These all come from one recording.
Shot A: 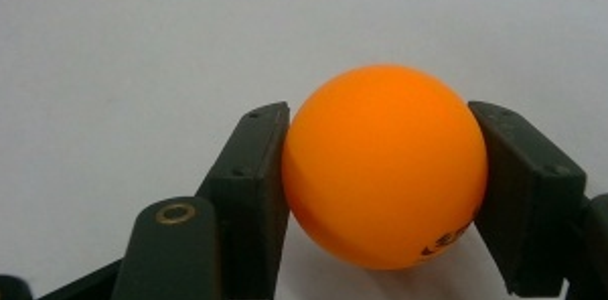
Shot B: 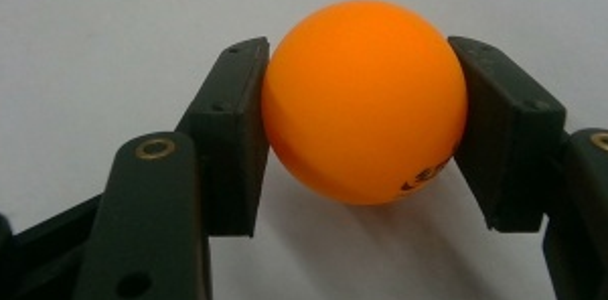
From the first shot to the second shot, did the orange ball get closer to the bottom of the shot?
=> No
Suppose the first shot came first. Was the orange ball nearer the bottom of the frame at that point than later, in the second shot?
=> Yes
